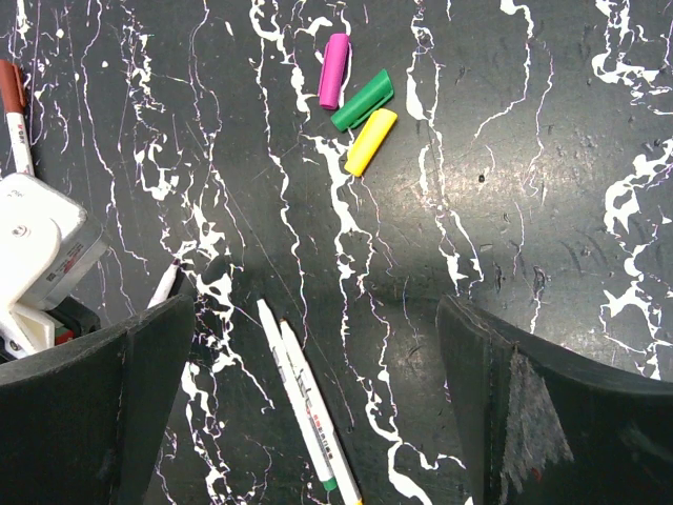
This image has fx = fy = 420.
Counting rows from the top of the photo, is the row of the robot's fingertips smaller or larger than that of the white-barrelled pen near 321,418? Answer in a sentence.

The row number is smaller for the robot's fingertips.

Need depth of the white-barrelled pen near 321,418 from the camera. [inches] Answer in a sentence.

The z-distance from the camera to the white-barrelled pen near 321,418 is 10.2 inches.

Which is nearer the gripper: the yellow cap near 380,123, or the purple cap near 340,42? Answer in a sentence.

Between the yellow cap near 380,123 and the purple cap near 340,42, my fingertips are closest to the yellow cap.

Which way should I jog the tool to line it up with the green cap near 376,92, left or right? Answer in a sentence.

Aligning the TCP with the green cap near 376,92 requires a shift to the right.

